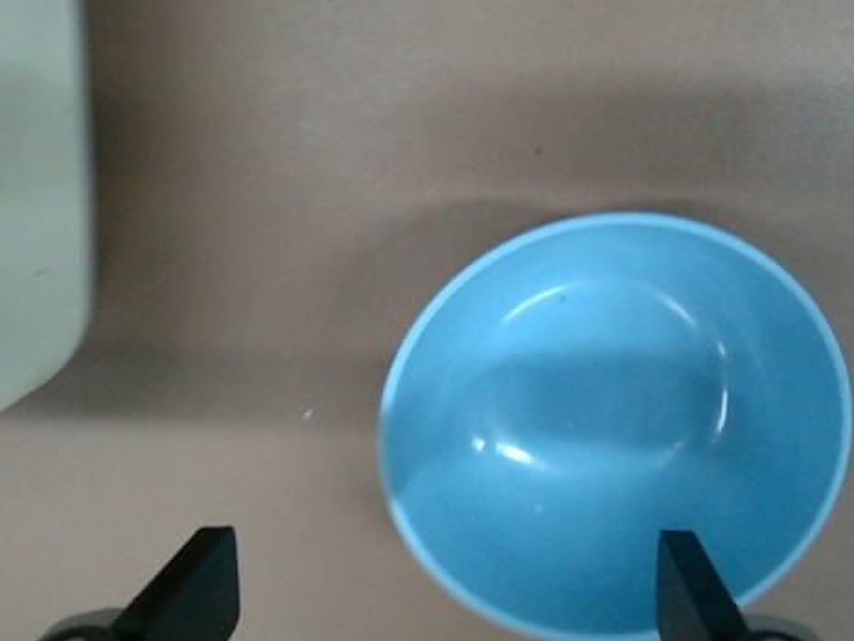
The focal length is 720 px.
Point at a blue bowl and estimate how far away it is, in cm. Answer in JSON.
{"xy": [623, 378], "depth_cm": 24.5}
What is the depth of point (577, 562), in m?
0.236
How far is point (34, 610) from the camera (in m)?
0.276
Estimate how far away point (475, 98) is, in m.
0.227
